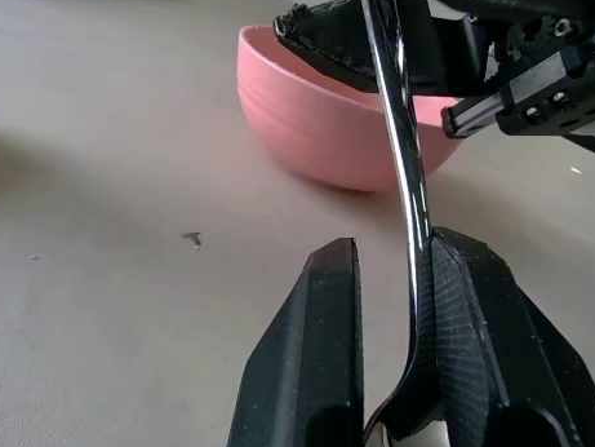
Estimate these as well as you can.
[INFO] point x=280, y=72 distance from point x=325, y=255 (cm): 15
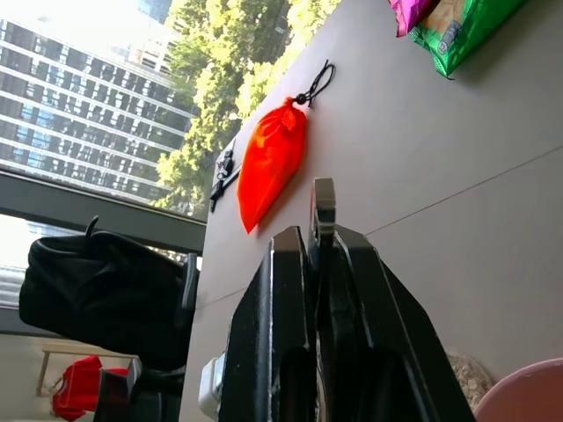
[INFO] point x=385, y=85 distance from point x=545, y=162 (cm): 20
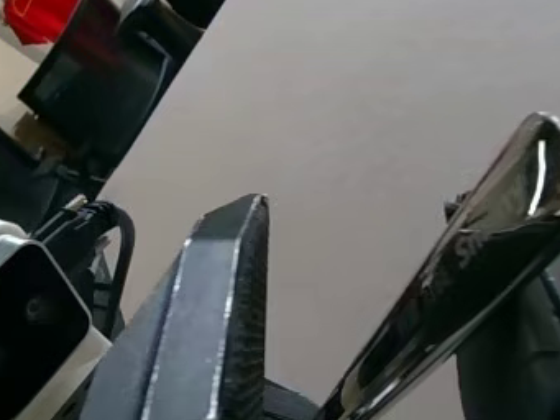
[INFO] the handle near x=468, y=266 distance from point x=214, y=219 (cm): 3
